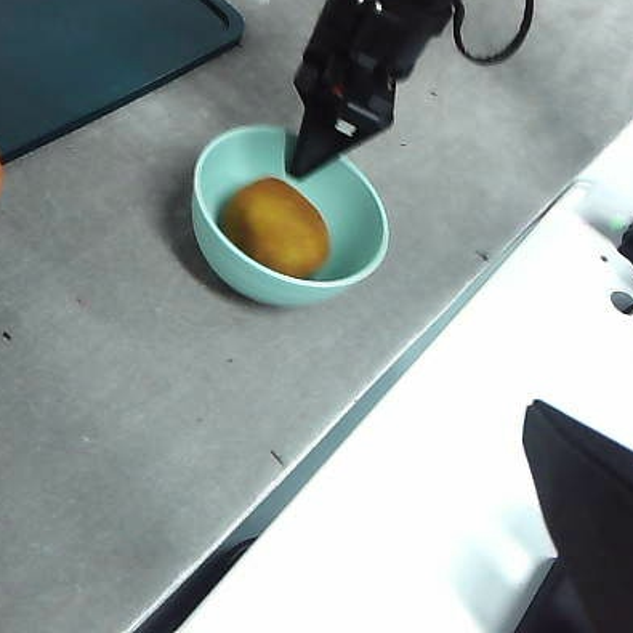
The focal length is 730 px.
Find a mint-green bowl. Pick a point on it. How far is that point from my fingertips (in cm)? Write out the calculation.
Where the fingertips would meet: at (262, 423), depth ≈ 12.3 cm
Mint-green bowl: at (247, 153), depth ≈ 44.5 cm
Forward = object depth - fingertip depth = 44.5 - 12.3 = 32.2 cm
Right of the fingertips ≈ -0.7 cm
Down from the fingertips ≈ -8.9 cm
Total distance = sqrt(forward^2 + right^2 + down^2) = sqrt(32.2^2 + (-0.7)^2 + (-8.9)^2) = 33.4 cm
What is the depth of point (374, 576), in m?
0.373
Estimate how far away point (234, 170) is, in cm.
44.7
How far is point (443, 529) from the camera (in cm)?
39.6
